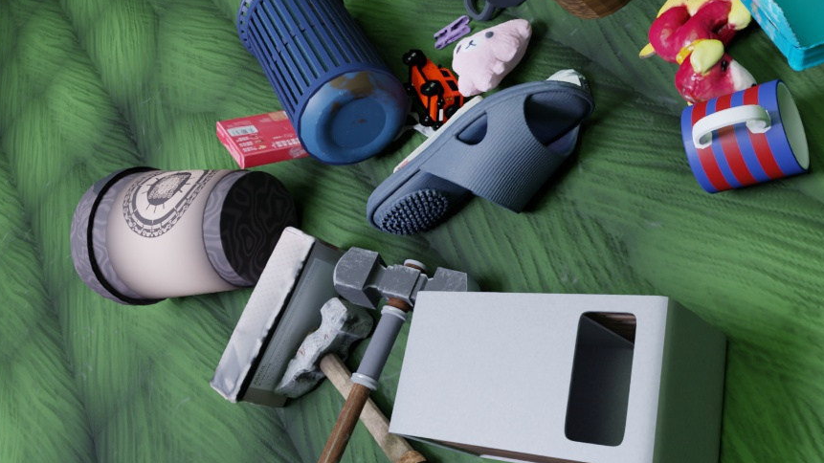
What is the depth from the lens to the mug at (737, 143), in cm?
68.4
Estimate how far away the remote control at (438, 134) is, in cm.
90.8
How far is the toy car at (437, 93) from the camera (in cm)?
96.3
